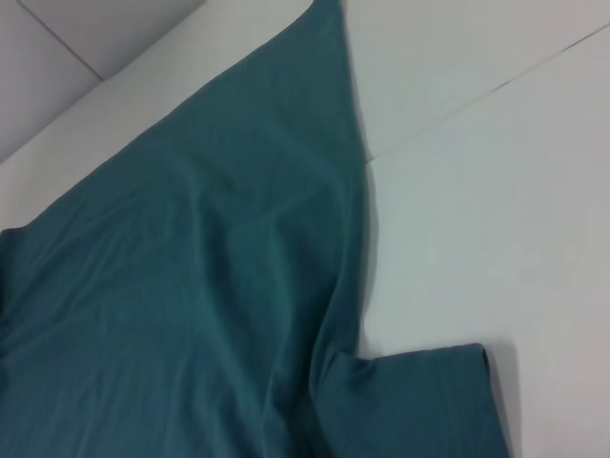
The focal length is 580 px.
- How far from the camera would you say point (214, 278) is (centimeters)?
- 40.8 cm
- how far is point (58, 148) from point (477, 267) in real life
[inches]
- 31.5 in
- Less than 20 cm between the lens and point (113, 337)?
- No
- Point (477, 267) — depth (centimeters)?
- 29.3 cm
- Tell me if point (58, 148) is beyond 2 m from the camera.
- No
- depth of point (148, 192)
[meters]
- 0.585 m
